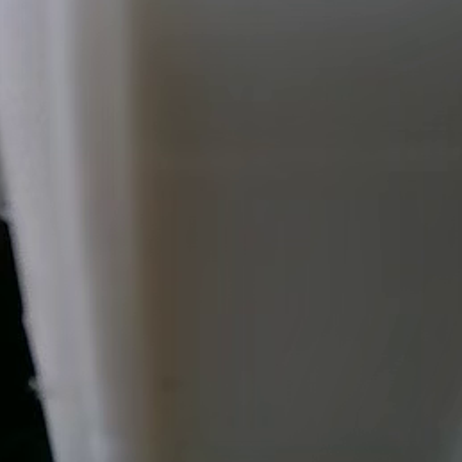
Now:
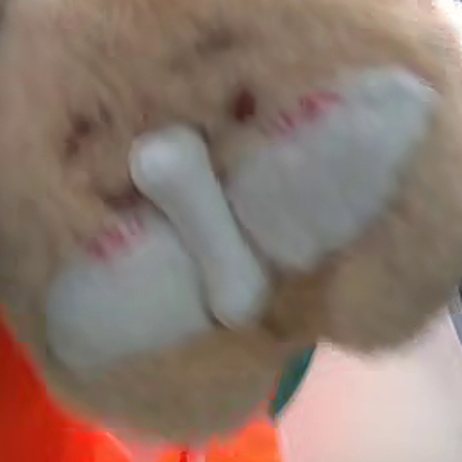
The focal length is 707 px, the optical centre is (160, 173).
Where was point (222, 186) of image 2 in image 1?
out of view
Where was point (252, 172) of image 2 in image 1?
out of view
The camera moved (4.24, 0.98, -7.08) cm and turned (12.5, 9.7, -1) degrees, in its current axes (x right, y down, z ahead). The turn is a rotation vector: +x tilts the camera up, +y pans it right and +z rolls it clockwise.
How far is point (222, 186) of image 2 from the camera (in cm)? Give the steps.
In image 1: out of view, so can't triangulate
Depth ~ 8.5 cm
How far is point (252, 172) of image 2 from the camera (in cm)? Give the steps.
In image 1: out of view, so can't triangulate
Depth ~ 8.3 cm
